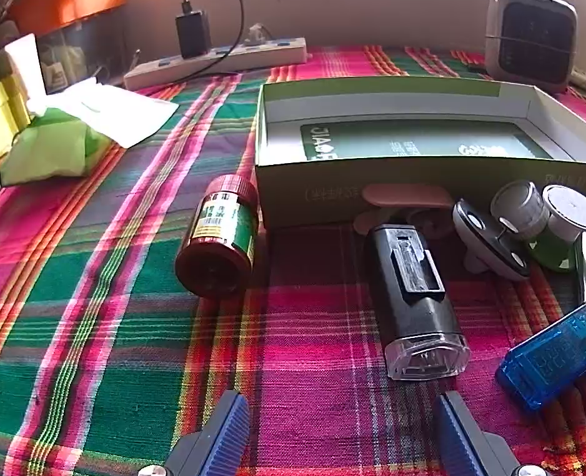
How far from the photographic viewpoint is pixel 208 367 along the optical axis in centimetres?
13.6

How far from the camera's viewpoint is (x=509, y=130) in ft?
0.923

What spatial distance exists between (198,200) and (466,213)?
15.1cm

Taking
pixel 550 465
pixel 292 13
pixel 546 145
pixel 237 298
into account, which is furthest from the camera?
pixel 292 13

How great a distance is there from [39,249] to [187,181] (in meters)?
0.110

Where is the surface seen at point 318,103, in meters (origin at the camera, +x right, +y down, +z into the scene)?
(0.018, -0.109, 0.297)

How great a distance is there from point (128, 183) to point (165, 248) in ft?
0.323

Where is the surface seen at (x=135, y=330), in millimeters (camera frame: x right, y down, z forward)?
(-69, 37, 154)

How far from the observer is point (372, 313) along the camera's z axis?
0.489 ft

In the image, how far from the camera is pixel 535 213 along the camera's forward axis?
0.158 metres

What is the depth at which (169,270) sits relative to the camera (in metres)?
0.182

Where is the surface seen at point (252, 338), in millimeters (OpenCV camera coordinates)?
(-16, 38, 145)

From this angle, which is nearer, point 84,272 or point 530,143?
point 84,272

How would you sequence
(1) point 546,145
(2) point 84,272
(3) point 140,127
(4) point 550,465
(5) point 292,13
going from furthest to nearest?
1. (5) point 292,13
2. (3) point 140,127
3. (1) point 546,145
4. (2) point 84,272
5. (4) point 550,465

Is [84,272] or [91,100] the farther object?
[91,100]

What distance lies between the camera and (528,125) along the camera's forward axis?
0.292m

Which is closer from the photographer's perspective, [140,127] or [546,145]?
[546,145]

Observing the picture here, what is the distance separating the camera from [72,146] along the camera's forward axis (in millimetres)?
268

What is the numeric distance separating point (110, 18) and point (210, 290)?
669 millimetres

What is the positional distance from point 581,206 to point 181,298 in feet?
0.634

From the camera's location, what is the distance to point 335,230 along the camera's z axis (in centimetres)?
19.1

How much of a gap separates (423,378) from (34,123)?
32.4 cm

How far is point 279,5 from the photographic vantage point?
1.928 feet
